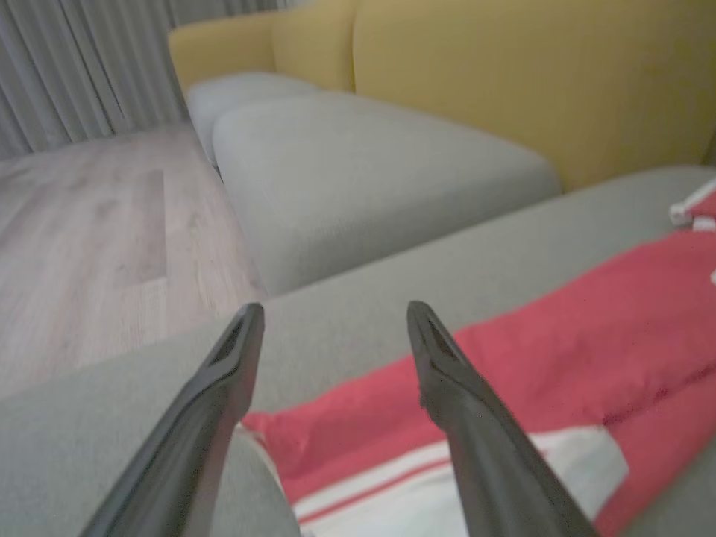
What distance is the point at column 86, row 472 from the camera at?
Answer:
Close to 21.9 centimeters.
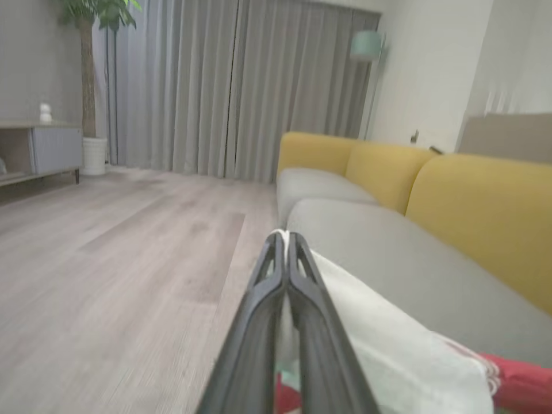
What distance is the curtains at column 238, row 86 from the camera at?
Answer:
Close to 327.8 centimeters.
